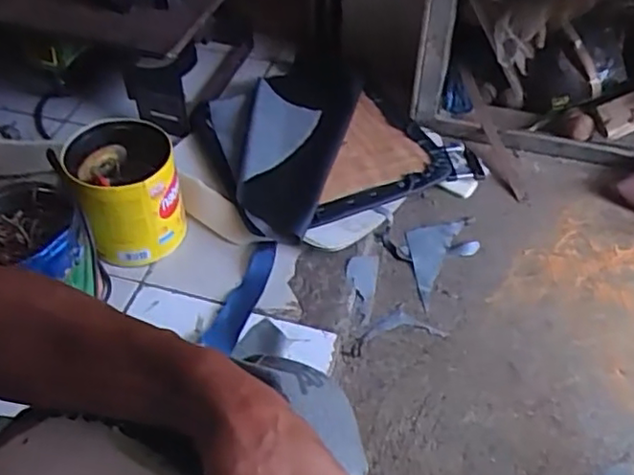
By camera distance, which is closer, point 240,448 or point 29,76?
point 240,448

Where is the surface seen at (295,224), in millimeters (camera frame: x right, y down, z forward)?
(-30, -18, 892)

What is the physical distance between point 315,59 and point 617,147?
566mm

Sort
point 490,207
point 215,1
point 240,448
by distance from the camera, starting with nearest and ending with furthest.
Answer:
1. point 240,448
2. point 215,1
3. point 490,207

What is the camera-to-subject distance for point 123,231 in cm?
84.9

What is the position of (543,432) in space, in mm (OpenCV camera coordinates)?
(278, 239, 785)

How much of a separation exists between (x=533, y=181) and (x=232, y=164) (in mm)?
509

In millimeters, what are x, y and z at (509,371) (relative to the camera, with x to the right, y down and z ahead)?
(253, 175, 838)

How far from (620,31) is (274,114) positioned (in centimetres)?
64.1

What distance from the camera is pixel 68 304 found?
390 millimetres

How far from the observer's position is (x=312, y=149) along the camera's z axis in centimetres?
101.0

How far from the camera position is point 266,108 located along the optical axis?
1.044 metres

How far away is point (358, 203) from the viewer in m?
0.960

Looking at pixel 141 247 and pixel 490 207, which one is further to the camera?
pixel 490 207

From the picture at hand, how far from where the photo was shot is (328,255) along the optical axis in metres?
0.940

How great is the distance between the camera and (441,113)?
44.31 inches

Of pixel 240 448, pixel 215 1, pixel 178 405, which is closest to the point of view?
pixel 240 448

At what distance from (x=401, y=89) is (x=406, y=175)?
1.026 feet

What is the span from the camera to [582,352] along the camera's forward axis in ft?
2.803

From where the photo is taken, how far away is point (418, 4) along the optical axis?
1.119 m

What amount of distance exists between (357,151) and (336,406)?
640 mm

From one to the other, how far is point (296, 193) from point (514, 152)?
433 millimetres

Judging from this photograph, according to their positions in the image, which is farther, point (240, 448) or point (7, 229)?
point (7, 229)
